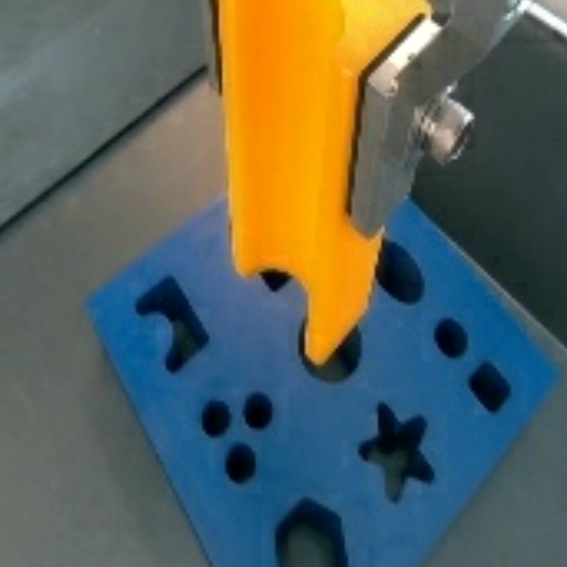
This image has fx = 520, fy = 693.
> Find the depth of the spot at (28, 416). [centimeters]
37.4 cm
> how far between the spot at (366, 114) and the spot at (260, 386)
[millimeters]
241 mm
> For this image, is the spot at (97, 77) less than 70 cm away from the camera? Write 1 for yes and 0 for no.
1
